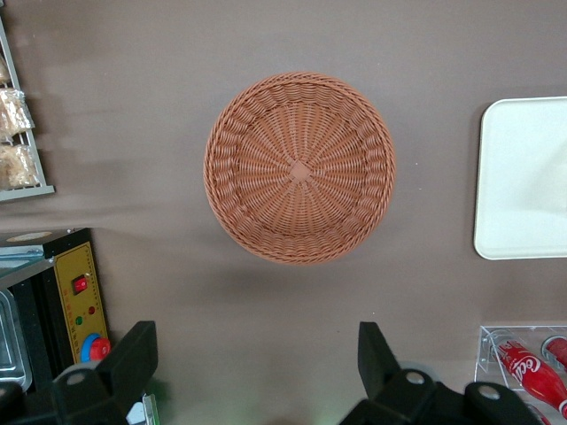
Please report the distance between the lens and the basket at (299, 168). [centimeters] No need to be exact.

57 centimeters

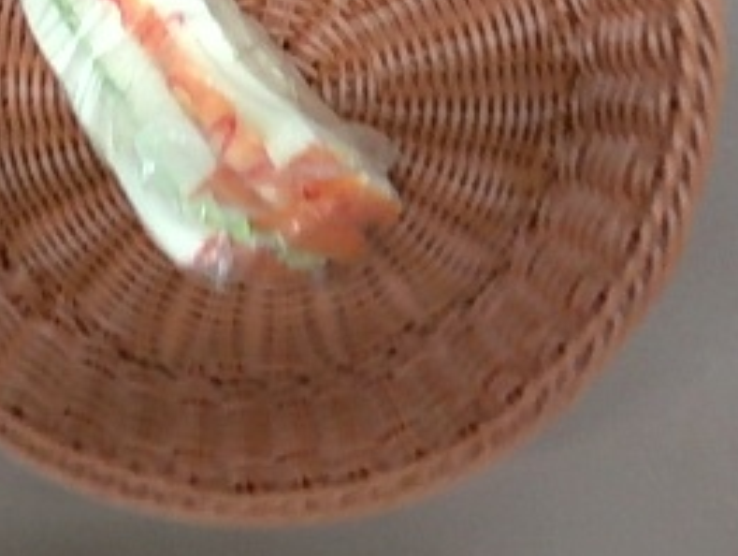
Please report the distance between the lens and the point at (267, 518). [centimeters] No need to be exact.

38 centimeters

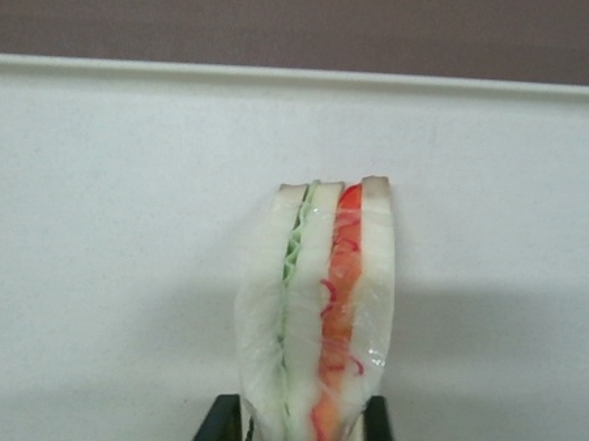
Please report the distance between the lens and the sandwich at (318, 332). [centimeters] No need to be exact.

16 centimeters

